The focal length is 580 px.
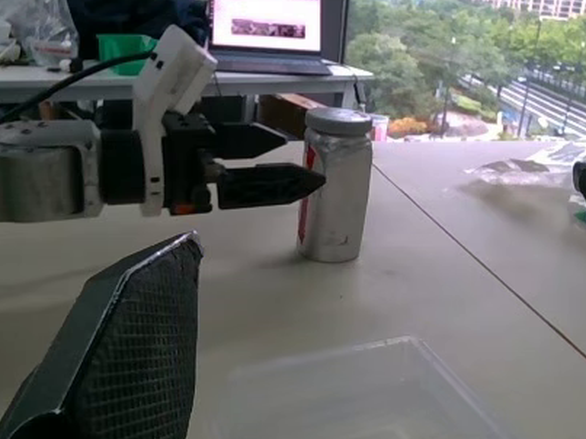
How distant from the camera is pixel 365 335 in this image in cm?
34.5

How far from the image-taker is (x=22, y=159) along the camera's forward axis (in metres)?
0.313

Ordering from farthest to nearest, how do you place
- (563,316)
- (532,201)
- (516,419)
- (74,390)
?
(532,201), (563,316), (516,419), (74,390)

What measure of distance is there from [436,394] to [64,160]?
23.9cm

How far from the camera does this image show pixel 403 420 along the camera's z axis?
27.5 centimetres

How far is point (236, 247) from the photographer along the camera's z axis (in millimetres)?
426

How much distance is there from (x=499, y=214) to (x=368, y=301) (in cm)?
23.9

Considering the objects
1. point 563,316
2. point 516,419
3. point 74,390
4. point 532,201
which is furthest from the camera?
point 532,201

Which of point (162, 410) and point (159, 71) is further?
point (159, 71)

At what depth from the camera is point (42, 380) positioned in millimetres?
66

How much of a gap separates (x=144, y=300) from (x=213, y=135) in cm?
29.1

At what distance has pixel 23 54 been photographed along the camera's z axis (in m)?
1.490

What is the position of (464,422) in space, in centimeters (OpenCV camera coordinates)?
(8.5, 10.0, 27.8)

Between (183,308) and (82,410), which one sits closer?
(82,410)

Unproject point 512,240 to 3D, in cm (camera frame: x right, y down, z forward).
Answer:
(20.0, 1.9, 50.7)

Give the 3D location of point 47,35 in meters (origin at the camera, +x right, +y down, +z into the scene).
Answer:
(-0.630, -0.474, 1.483)

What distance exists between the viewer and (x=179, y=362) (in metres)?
0.087

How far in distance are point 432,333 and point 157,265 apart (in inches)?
11.68

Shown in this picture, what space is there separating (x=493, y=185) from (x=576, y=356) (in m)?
0.322

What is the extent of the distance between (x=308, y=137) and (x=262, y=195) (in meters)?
0.060

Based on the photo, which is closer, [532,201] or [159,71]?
[159,71]

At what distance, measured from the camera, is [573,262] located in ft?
1.564

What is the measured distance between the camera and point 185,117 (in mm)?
359
